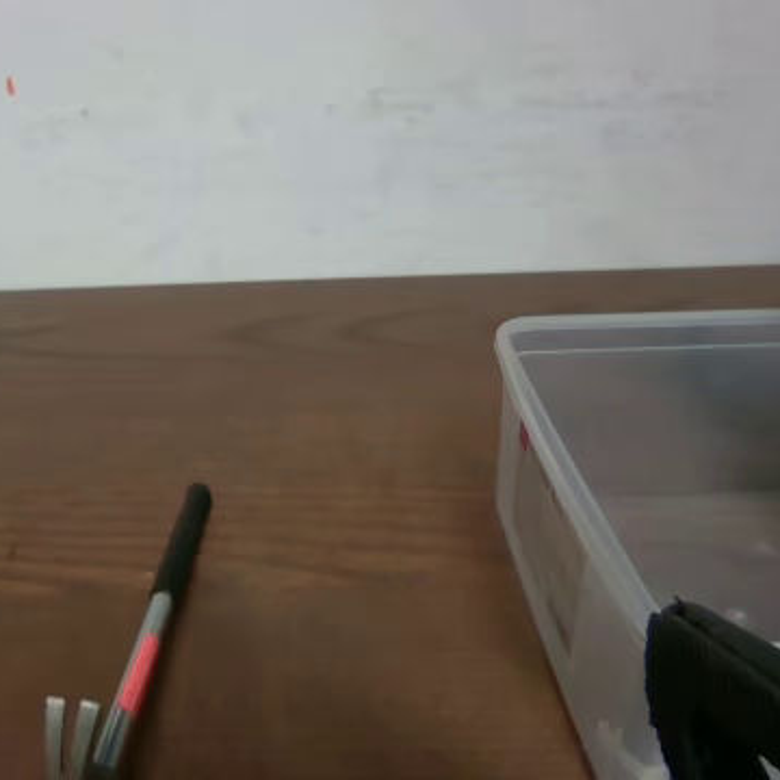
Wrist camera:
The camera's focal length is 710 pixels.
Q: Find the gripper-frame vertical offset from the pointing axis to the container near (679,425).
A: 0.093 metres down
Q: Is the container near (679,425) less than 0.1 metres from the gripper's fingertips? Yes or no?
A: No
